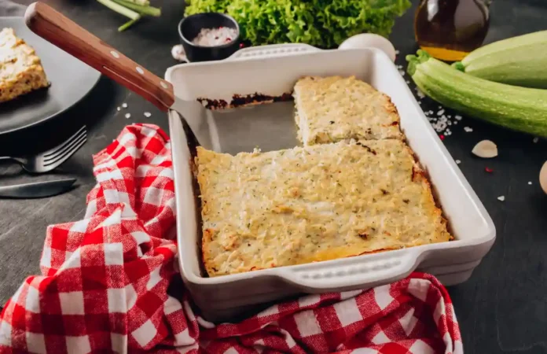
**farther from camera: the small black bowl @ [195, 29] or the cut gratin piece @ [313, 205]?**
small black bowl

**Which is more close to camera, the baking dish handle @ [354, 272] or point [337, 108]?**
baking dish handle @ [354, 272]

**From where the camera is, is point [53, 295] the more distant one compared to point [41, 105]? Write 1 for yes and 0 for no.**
0

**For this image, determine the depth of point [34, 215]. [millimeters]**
712

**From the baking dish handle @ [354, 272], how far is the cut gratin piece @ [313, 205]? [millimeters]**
103

